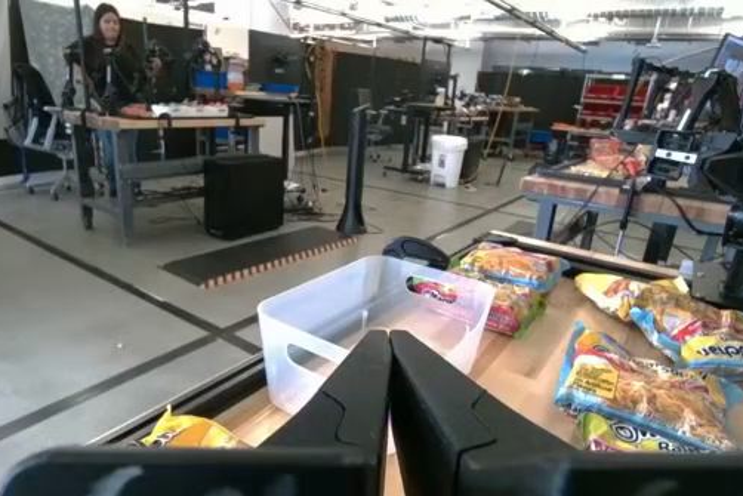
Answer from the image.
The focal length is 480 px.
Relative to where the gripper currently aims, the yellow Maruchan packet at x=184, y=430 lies 11 cm left and 14 cm down.
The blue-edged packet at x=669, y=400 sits 35 cm from the gripper's fingertips.
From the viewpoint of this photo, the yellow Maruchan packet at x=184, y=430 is 30 cm away.
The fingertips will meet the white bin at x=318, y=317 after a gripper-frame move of 4 cm left, 14 cm down and 32 cm forward.
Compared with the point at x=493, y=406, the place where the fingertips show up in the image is higher.
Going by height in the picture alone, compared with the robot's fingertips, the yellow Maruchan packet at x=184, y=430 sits lower.
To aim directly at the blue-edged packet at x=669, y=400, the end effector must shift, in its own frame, down.
